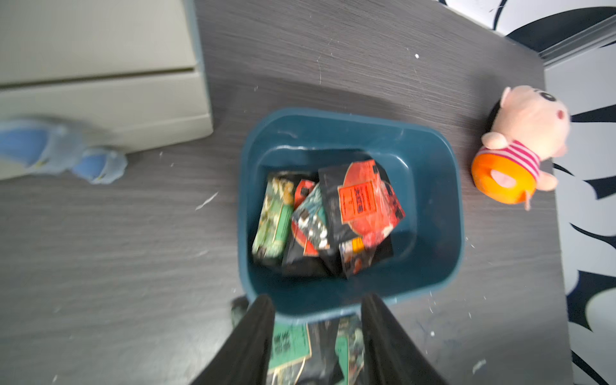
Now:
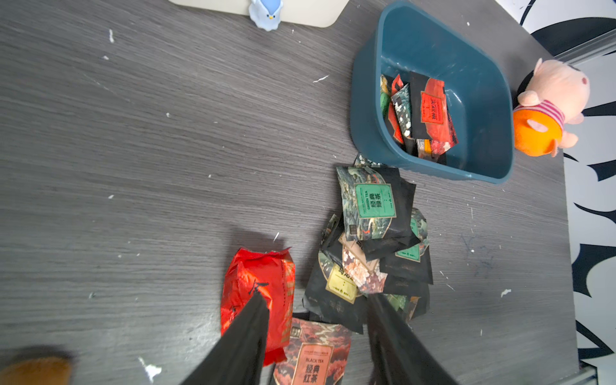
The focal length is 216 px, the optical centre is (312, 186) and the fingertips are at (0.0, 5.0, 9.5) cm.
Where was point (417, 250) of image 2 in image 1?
[347, 375]
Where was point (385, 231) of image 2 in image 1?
[296, 378]
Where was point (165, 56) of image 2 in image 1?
out of view
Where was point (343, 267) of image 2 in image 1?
out of view
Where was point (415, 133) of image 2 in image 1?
[335, 239]
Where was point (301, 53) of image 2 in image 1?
[175, 178]
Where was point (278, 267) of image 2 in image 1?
out of view
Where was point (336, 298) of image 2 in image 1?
out of view
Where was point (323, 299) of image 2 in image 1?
out of view
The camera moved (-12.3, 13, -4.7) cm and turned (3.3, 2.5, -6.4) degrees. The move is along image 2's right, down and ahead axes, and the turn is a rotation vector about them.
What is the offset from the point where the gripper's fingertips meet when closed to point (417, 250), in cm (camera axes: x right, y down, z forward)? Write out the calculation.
In image 1: (347, 375)
Lens distortion: small
With the camera's turn undone = (347, 375) rotated by (-3.3, -2.5, 6.4) degrees = (316, 400)
Parallax in y = 400 - 250 = 150 px
Pixels from centre = 400 - 186 = 214 px
Depth = (focal length × move down - pixels from centre × move ahead) / parallax = (216 × 13 - 214 × (-4.7)) / 150 = (2808 - (-1005.8)) / 150 = 3813.8 / 150 = 25.4 cm
Right of the camera ≈ 12.5 cm
Down from the camera ≈ 7.1 cm
Offset = (right, down, depth) - fingertips = (12.5, 7.1, 25.4) - (0.0, 5.0, 9.5) = (12.5, 2.1, 15.9) cm
Between the fingers? no
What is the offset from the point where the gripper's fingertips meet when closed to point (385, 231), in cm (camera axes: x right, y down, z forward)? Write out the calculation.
In image 1: (296, 378)
Lens distortion: small
With the camera's turn undone = (296, 378) rotated by (-3.3, -2.5, 6.4) degrees = (262, 399)
Parallax in y = 399 - 231 = 168 px
Pixels from centre = 399 - 186 = 213 px
Depth = (focal length × move down - pixels from centre × move ahead) / parallax = (216 × 13 - 213 × (-4.7)) / 168 = (2808 - (-1001.1)) / 168 = 3809.1 / 168 = 22.7 cm
Right of the camera ≈ 7.7 cm
Down from the camera ≈ 4.4 cm
Offset = (right, down, depth) - fingertips = (7.7, 4.4, 22.7) - (0.0, 5.0, 9.5) = (7.7, -0.6, 13.2) cm
Between the fingers? no
